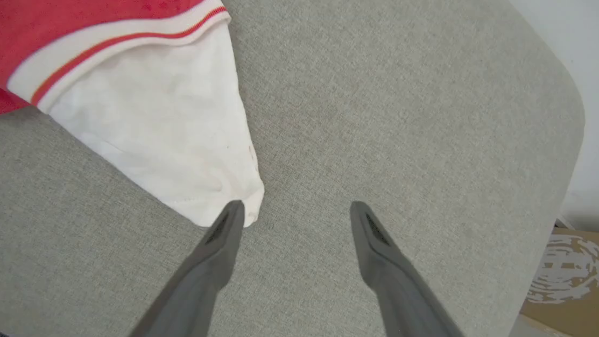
What's the depth to the surface at column 344, row 205?
Options: 193 mm | 90 mm
-> 193 mm
camera distance: the surface at column 295, row 2 less than the surface at column 513, row 184?
Options: Yes | No
-> Yes
Depth-wise, which is further back, the surface at column 402, row 83 or the surface at column 148, row 224?
Options: the surface at column 148, row 224 | the surface at column 402, row 83
-> the surface at column 402, row 83
